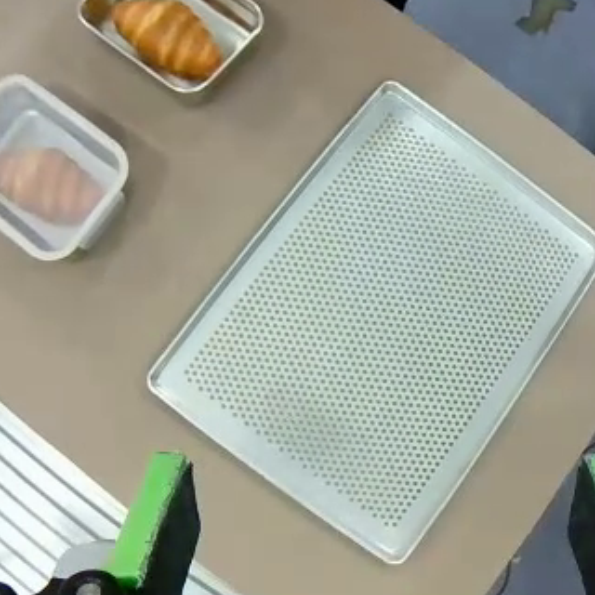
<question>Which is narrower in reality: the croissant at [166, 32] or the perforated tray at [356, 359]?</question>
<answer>croissant</answer>
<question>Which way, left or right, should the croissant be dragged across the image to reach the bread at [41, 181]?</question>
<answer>left</answer>
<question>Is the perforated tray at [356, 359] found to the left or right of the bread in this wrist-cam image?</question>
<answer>right</answer>
